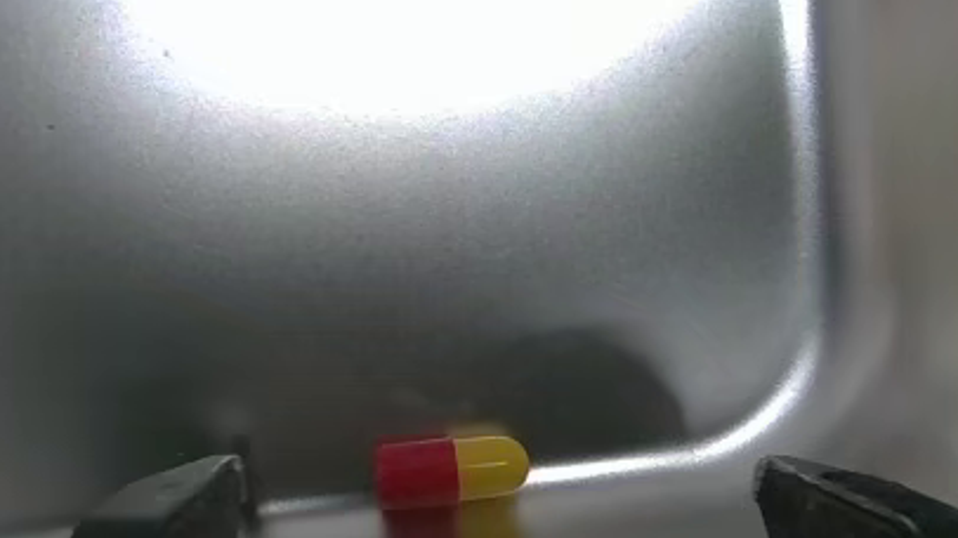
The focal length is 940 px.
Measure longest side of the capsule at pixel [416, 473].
Approximately 1.8 centimeters

